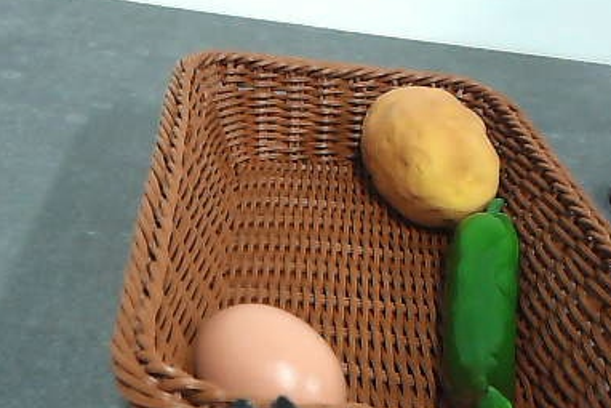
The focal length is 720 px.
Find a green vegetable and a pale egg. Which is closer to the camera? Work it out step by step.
Green vegetable: pixel (480, 309), depth ≈ 29.2 cm
Pale egg: pixel (259, 352), depth ≈ 23.7 cm
Comparison: 23.7 < 29.2
Closer to the camera: pale egg
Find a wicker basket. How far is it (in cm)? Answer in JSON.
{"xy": [263, 212], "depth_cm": 38.4}
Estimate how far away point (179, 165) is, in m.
0.31
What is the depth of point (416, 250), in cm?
36.8
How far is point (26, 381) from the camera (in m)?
0.28
